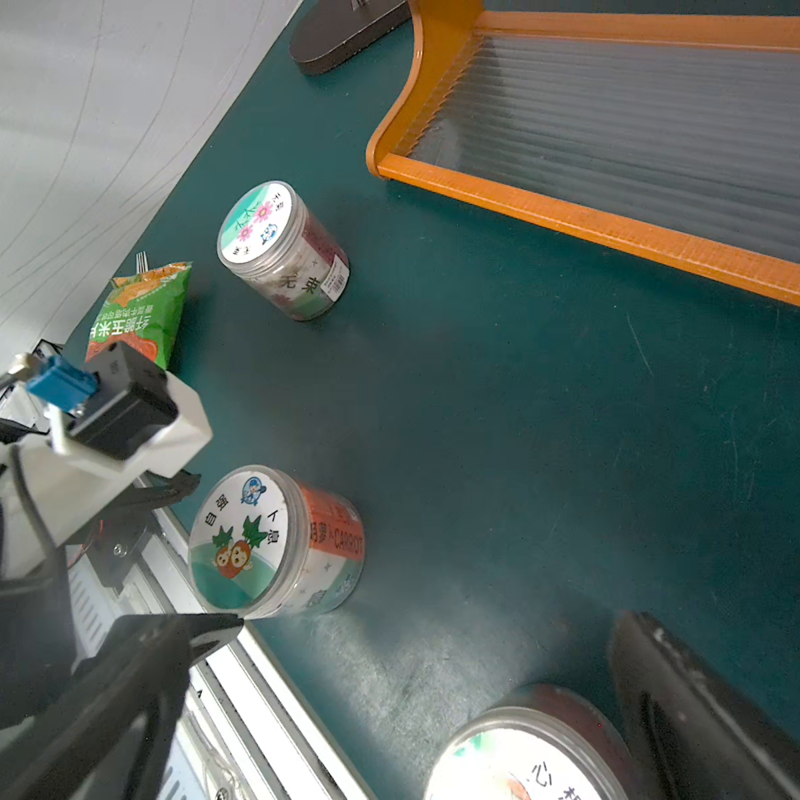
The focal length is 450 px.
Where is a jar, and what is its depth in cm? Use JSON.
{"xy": [278, 248], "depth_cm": 36.4}
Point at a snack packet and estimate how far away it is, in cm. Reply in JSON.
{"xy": [140, 315], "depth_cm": 49.2}
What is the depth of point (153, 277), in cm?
52.9
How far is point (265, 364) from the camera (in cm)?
44.6
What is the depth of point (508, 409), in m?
0.325
